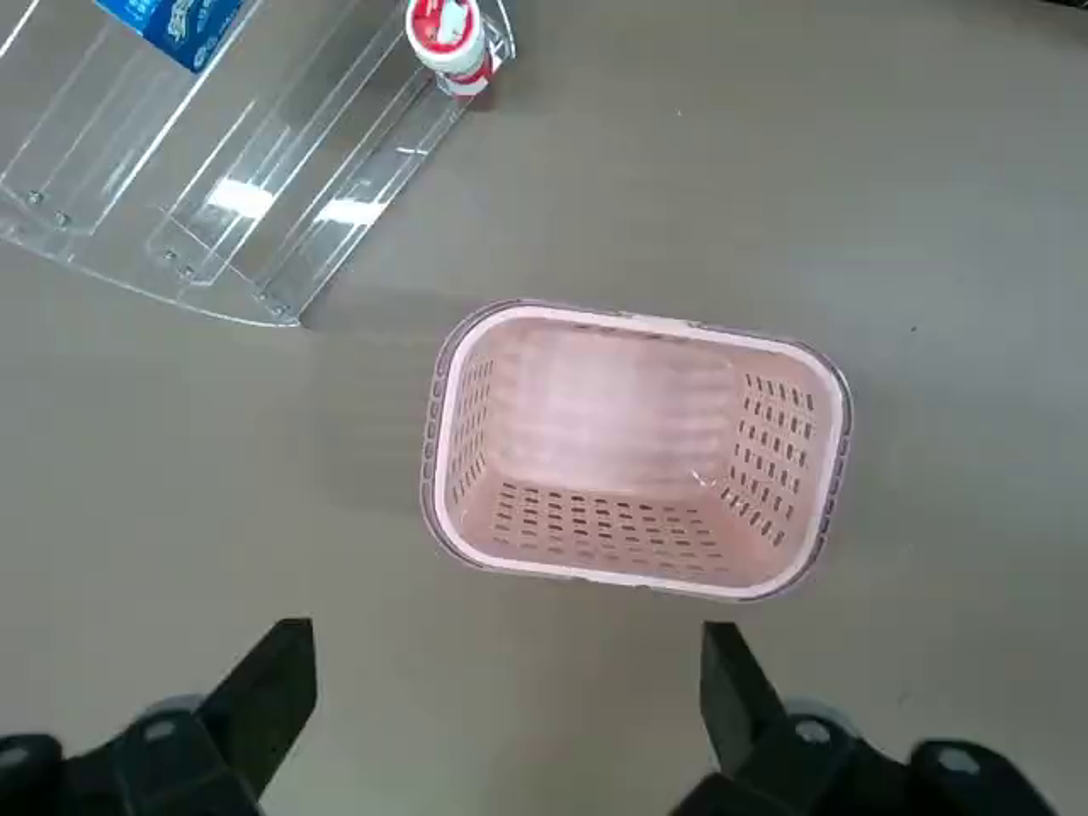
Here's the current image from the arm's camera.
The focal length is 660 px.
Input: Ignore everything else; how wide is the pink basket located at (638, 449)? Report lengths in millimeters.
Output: 200 mm
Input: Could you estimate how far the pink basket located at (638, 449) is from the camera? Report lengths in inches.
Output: 25.4 in
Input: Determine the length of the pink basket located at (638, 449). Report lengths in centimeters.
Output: 29.9 cm
